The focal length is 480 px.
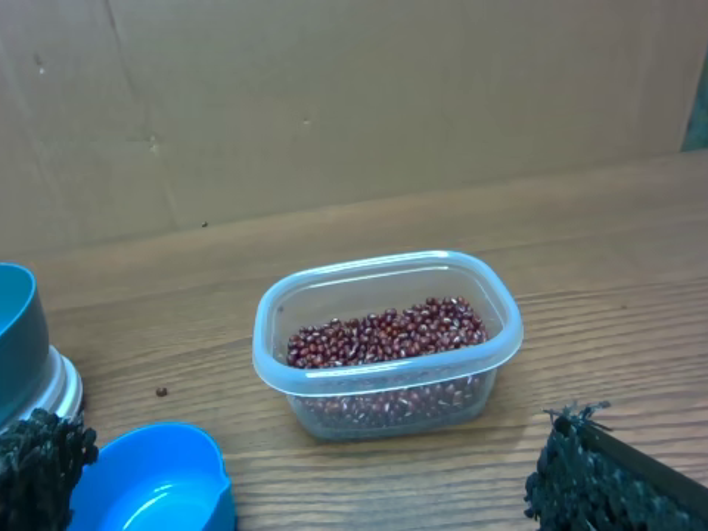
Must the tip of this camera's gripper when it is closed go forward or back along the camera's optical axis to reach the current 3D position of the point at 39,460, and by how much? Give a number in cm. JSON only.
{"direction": "back", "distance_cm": 1.9}

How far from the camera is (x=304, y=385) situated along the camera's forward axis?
10.17 inches

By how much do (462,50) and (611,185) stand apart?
23.1cm

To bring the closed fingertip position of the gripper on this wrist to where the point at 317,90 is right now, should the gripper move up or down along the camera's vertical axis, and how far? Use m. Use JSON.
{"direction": "up", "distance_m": 0.239}

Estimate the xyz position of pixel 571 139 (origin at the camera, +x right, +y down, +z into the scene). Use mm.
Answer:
(268, -157, 613)

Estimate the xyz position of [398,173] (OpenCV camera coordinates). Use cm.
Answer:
(5.6, -11.7, 61.5)

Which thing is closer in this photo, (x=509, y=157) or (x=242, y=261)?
(x=242, y=261)

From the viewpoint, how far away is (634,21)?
1.802 feet

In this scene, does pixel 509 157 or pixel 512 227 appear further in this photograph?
pixel 509 157

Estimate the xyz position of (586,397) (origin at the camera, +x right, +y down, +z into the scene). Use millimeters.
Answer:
(147, 84, 315)

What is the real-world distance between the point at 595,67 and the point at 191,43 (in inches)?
18.22

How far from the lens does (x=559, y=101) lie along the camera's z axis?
0.587 metres

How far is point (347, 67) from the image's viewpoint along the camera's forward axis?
1.792 feet

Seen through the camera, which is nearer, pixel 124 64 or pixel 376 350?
pixel 376 350

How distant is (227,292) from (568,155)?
455 millimetres

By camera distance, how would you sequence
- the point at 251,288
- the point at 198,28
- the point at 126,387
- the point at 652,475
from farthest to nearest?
the point at 198,28
the point at 251,288
the point at 126,387
the point at 652,475

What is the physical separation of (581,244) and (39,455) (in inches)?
19.02

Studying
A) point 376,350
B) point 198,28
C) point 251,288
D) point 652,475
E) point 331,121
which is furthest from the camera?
point 331,121

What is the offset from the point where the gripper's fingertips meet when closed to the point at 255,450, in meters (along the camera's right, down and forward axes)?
(-0.056, 0.086, 0.212)

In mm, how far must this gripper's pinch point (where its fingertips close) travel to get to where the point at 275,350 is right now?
214

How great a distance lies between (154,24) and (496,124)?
41.2 cm

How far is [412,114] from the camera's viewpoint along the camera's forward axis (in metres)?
0.579

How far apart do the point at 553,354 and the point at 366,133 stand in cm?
34.9

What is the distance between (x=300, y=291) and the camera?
1.125 ft

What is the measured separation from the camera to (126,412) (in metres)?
0.346

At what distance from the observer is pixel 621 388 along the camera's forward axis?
1.045ft

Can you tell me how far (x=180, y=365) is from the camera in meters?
0.387
